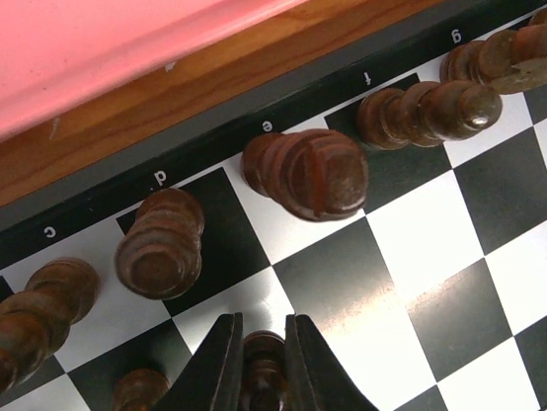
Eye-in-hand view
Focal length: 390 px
Q1. Depth to the board @ column 425, row 247, please.
1. 5 inches 2. 2 inches
A1. 1. 5 inches

Q2. How much distance separates the camera from the dark pawn @ column 265, row 390?
1. 7 inches 2. 3 inches 3. 14 inches
A2. 2. 3 inches

Q3. What's the distance to the surface at column 81, row 116 from the camera position?
1. 9 inches 2. 2 inches 3. 4 inches
A3. 3. 4 inches

Q4. Check whether the distance from the camera to the surface at column 47, row 409 exceeds 5.3 inches.
1. No 2. Yes
A4. 1. No

Q5. how far away is the surface at column 290, row 110 from the camera in this shot
1. 1 inch 2. 8 inches 3. 4 inches 4. 2 inches
A5. 3. 4 inches

